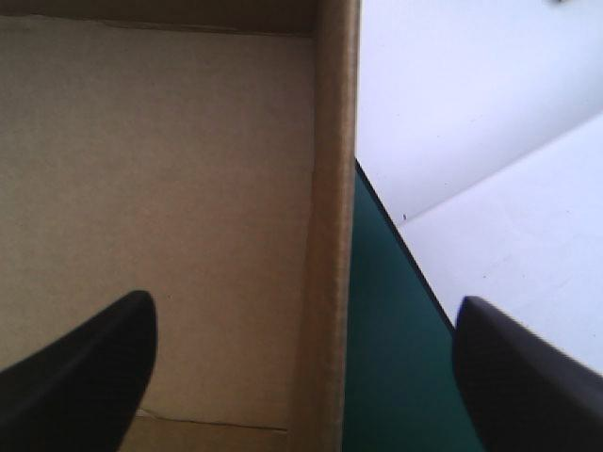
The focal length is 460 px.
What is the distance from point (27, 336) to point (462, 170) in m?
0.22

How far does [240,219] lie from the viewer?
0.22m

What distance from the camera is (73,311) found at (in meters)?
0.22

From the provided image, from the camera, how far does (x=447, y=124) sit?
0.22 meters

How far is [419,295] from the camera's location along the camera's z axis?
218 millimetres

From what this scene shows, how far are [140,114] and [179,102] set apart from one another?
0.75 inches

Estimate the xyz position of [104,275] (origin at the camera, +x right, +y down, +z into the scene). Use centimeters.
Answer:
(-9.3, 3.4, 22.2)

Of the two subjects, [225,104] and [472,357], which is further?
[225,104]

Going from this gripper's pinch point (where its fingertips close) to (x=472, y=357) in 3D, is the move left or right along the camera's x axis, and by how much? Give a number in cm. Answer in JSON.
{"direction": "right", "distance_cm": 3.9}

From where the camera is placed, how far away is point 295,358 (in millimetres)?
220

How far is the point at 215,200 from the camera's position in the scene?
0.22 m

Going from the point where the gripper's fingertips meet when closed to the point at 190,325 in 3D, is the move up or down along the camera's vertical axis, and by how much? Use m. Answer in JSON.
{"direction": "down", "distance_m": 0.025}

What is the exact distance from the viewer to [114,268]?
22.1 cm

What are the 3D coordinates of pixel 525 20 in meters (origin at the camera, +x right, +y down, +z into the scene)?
(0.104, -0.085, 0.218)

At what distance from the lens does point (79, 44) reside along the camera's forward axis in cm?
22.1

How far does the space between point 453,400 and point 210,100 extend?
0.589ft

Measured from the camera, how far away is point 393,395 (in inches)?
8.63

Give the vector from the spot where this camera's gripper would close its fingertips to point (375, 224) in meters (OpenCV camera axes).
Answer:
(0.034, -0.023, 0.095)

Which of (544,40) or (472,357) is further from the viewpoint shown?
(544,40)

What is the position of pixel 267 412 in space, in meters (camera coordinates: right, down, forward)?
(-0.016, 0.098, 0.220)

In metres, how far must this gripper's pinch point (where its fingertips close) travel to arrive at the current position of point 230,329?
0.11

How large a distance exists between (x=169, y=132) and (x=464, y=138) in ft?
0.46

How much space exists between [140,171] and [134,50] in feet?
0.19

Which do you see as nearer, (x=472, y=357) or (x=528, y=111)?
(x=472, y=357)

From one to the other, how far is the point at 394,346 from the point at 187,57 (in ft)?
0.54
